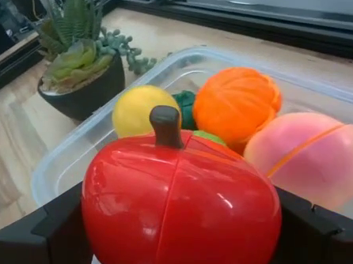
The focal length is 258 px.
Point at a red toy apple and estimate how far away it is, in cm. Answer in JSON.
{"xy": [179, 203], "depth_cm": 5.8}
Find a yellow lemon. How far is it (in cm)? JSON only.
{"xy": [141, 109], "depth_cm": 15.7}
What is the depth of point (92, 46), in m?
0.268
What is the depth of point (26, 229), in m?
0.061
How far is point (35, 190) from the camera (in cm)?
17.1
